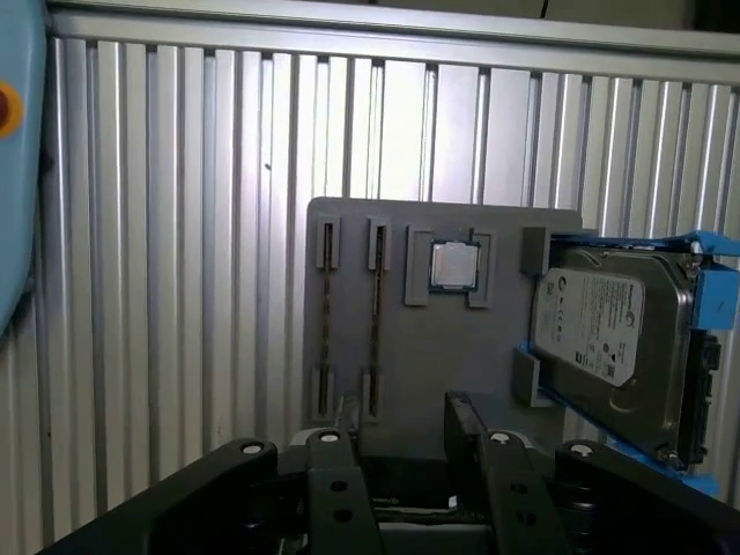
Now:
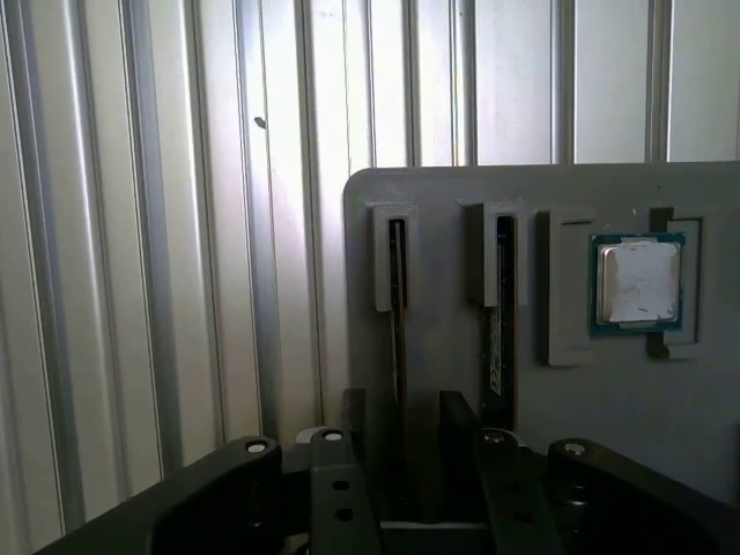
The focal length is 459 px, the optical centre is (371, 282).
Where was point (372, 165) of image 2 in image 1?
[324, 195]
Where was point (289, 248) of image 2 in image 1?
[277, 233]
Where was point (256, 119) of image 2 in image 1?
[265, 165]
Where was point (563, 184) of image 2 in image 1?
[419, 211]
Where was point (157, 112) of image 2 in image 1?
[215, 158]
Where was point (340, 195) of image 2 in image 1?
[305, 213]
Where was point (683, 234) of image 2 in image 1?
[480, 242]
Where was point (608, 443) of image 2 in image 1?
[440, 352]
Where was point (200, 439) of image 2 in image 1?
[221, 331]
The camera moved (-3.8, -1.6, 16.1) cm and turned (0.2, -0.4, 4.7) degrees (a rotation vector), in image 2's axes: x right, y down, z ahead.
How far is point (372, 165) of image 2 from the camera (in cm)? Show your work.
Same point in image 1: (324, 195)
Lens distortion: small
Without the rotation = (324, 195) rotated by (-0.2, 0.4, -4.7) degrees = (320, 201)
Parallax in x = 320 - 372 = -52 px
Pixels from centre = 320 - 371 = -51 px
Depth = (focal length * move right - pixels from centre * move ahead) / parallax = (459 * (-3.8) - (-51) * 16.1) / (-52) = (-1744.2 - (-821.1)) / (-52) = -923.1 / (-52) = 17.8 cm
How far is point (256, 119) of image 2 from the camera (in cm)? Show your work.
Same point in image 1: (265, 165)
Lens distortion: small
Without the rotation = (265, 165) rotated by (-0.2, 0.4, -4.7) degrees = (259, 176)
Parallax in y = 176 - 119 = 57 px
Pixels from centre = 176 - 282 = -106 px
Depth = (focal length * move down - pixels from centre * move ahead) / parallax = (459 * (-1.6) - (-106) * 16.1) / 57 = (-734.4 - (-1706.6)) / 57 = 972.2 / 57 = 17.1 cm
